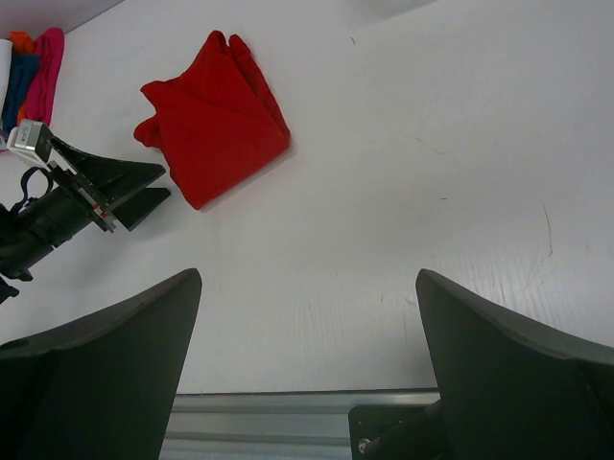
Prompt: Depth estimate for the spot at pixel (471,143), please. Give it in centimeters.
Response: Roughly 38.8 centimeters from the viewpoint.

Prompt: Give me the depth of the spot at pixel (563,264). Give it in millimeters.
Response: Looks like 333 millimeters.

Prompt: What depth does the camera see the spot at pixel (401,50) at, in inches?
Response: Its depth is about 17.5 inches.

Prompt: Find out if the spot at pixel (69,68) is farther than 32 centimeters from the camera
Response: Yes.

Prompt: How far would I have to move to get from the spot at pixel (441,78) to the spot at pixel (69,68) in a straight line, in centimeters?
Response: The distance is about 72.1 centimeters.

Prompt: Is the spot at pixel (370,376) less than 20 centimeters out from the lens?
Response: No.

